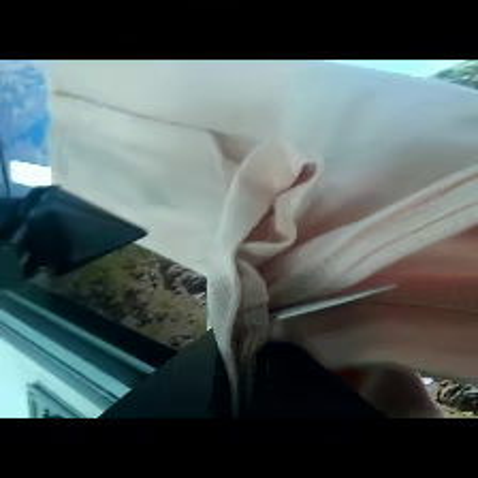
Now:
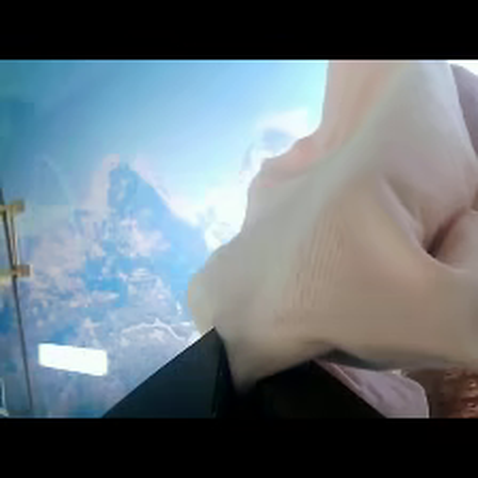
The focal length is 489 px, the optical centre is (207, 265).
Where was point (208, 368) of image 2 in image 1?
on the gripper
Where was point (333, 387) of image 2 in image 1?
on the gripper
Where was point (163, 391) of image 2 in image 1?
on the gripper
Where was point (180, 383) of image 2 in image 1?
on the gripper
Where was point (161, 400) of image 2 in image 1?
on the gripper
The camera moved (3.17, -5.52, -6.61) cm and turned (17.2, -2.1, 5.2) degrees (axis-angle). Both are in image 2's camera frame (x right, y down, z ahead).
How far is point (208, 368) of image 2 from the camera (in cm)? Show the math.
Match in image 1: it moves with the camera, so can't triangulate
Depth by eye ≈ 12.6 cm
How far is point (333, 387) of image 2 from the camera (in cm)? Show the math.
Match in image 1: it moves with the camera, so can't triangulate
Depth by eye ≈ 11.3 cm
